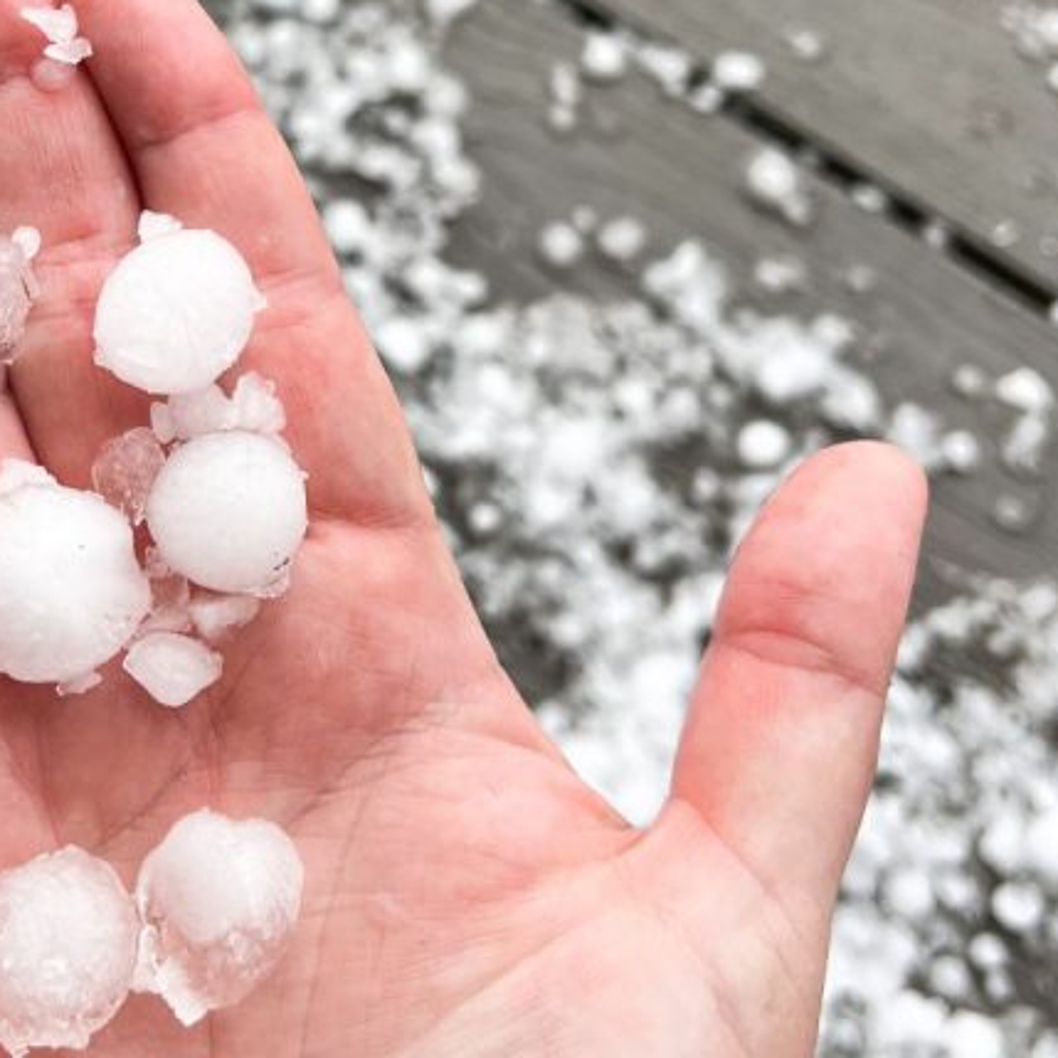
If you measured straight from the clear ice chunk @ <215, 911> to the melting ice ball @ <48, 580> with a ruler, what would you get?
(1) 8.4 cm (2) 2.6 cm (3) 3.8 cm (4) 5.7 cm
3

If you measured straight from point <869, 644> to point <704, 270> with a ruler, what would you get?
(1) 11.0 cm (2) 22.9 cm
1

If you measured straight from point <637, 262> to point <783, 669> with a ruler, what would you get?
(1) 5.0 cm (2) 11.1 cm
2

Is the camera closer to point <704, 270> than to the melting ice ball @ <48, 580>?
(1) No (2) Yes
1

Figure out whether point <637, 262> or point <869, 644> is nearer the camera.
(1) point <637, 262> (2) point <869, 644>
2

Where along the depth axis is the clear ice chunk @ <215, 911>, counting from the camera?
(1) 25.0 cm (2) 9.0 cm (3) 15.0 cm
1

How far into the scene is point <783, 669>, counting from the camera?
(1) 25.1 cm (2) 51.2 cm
1

